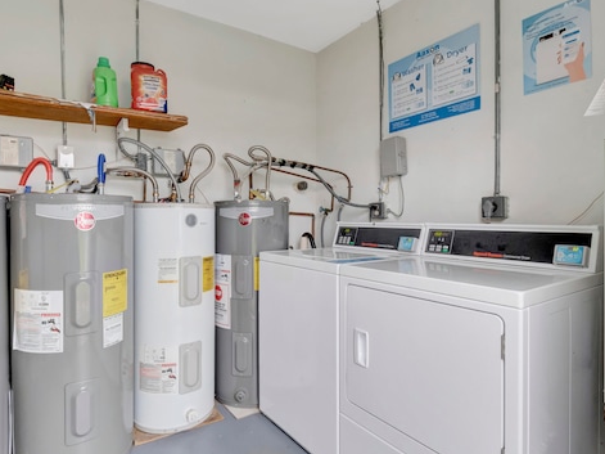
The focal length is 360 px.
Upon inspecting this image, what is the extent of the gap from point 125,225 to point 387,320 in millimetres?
1115

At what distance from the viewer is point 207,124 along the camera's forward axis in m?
2.31

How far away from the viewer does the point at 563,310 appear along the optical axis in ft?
3.43

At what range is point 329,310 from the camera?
1.46 metres

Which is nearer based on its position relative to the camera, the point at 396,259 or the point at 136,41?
the point at 396,259

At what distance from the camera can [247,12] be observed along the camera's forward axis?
224cm

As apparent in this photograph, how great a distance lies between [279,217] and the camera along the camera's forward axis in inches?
78.9

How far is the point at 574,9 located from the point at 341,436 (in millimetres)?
1931

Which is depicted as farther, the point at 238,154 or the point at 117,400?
the point at 238,154

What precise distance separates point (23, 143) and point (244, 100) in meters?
1.32

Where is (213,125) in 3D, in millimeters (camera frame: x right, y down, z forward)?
(-584, -665, 2340)

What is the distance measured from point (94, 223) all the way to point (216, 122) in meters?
1.22

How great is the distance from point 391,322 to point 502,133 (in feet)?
3.66

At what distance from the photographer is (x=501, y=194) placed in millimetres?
1744

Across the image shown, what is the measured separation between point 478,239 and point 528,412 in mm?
762

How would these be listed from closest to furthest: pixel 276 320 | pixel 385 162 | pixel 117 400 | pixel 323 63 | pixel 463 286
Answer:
pixel 463 286, pixel 117 400, pixel 276 320, pixel 385 162, pixel 323 63

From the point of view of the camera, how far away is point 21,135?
5.77 ft

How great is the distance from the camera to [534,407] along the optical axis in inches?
38.0

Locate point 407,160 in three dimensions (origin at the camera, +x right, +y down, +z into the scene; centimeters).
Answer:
(62, -39, 217)

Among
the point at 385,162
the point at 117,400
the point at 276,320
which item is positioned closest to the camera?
the point at 117,400

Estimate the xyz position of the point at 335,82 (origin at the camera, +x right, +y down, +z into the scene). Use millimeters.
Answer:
(240, -1053, 2656)

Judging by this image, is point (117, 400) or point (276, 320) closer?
point (117, 400)

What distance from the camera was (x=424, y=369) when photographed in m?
1.12
